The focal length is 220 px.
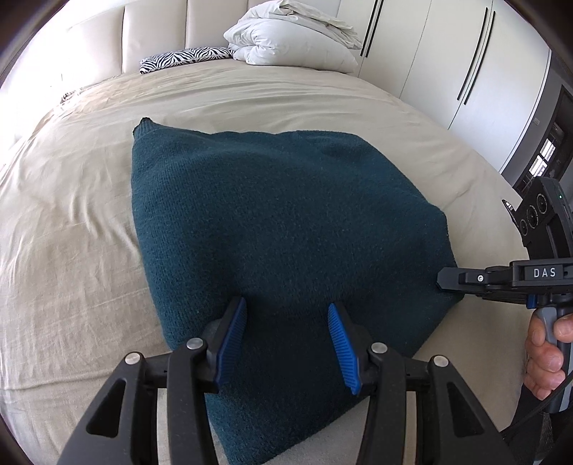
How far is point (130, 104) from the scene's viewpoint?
36.5 cm

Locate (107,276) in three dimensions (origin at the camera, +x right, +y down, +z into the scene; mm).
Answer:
(-139, 23, 131)

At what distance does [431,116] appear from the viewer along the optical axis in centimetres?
124.6

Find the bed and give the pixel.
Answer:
(72,222)

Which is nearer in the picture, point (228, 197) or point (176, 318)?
point (176, 318)

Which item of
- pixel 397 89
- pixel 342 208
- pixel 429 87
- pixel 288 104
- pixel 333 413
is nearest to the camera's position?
pixel 333 413

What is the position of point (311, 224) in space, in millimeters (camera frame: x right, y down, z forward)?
(15, -13, 125)

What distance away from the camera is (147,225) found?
11.7 cm

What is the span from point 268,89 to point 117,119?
367 mm

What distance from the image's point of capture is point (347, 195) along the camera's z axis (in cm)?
14.4

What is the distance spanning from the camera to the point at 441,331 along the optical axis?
0.466 feet

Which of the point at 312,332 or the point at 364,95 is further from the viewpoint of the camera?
the point at 364,95

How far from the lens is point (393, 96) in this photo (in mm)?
771

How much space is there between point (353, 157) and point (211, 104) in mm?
312

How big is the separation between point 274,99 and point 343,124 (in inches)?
6.24

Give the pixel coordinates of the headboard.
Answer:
(154, 39)

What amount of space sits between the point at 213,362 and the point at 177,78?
918 mm

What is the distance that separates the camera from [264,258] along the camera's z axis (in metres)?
0.113

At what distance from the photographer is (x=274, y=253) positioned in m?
0.114
